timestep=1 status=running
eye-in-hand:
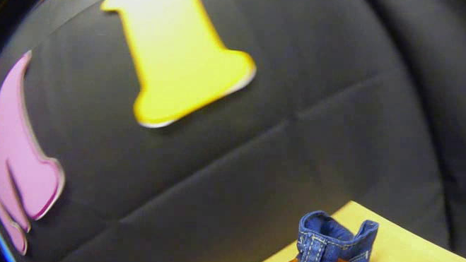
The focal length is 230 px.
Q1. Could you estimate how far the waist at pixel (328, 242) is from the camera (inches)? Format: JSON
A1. {"result_in": 4.0}

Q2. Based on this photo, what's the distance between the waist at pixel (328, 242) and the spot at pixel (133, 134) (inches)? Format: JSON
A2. {"result_in": 11.1}

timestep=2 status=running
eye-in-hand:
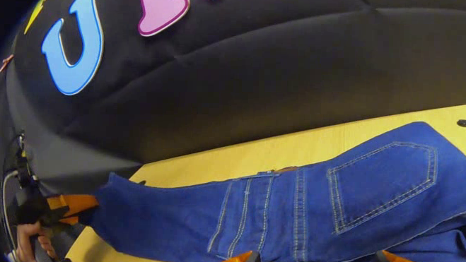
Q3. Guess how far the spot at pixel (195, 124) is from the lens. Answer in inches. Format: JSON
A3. {"result_in": 19.3}

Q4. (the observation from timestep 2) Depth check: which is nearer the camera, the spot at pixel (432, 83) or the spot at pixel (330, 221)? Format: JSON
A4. {"result": "spot at pixel (330, 221)"}

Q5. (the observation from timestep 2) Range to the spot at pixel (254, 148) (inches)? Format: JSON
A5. {"result_in": 18.2}

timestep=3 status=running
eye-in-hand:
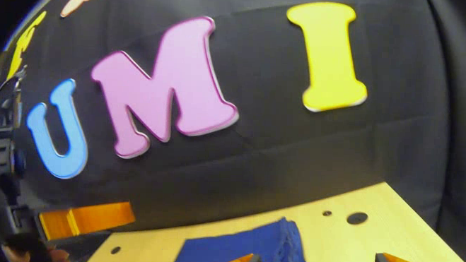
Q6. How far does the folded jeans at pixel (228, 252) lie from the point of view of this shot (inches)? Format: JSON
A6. {"result_in": 18.7}

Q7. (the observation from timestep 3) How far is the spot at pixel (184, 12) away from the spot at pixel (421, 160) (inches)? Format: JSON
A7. {"result_in": 32.2}

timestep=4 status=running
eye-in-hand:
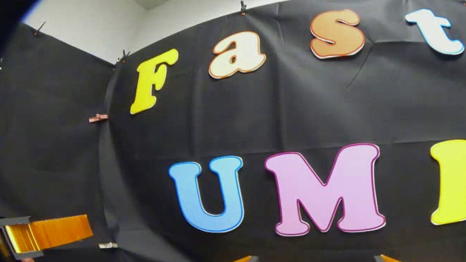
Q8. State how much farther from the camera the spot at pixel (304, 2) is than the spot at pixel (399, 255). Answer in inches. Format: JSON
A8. {"result_in": 10.4}

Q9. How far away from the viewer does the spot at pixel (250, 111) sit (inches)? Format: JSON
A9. {"result_in": 29.9}

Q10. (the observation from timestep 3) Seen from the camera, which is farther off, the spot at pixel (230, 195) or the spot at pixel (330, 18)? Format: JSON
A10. {"result": "spot at pixel (230, 195)"}

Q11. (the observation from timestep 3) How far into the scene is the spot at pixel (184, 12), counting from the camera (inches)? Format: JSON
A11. {"result_in": 20.3}

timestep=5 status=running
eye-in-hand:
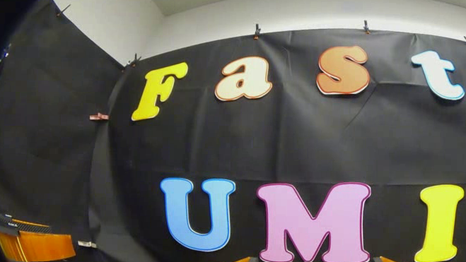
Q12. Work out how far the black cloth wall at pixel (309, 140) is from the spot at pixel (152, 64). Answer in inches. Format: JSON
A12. {"result_in": 36.6}

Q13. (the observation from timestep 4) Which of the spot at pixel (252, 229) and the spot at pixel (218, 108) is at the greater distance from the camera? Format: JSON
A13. {"result": "spot at pixel (218, 108)"}

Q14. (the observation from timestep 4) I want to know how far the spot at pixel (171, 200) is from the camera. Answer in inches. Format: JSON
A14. {"result_in": 34.8}

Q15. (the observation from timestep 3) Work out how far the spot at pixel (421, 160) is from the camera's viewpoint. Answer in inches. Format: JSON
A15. {"result_in": 19.1}

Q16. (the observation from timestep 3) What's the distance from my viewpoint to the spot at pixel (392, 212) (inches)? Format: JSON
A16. {"result_in": 16.1}

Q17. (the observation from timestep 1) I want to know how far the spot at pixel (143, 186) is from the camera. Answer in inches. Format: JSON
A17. {"result_in": 12.0}

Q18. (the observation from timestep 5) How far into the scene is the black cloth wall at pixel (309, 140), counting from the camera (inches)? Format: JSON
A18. {"result_in": 25.9}

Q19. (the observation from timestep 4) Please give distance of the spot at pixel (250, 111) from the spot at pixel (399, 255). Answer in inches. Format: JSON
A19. {"result_in": 29.4}

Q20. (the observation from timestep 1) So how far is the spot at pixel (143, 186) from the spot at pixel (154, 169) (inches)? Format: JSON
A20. {"result_in": 1.3}

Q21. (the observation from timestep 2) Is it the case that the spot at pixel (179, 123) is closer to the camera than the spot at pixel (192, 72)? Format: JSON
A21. {"result": false}

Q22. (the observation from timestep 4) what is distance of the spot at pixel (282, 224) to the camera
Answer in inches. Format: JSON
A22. {"result_in": 25.6}

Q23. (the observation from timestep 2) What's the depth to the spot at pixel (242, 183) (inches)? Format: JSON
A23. {"result_in": 12.7}

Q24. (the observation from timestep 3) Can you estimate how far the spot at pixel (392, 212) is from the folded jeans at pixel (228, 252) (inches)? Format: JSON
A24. {"result_in": 16.6}

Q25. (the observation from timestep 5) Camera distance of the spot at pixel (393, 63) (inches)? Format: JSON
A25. {"result_in": 27.0}

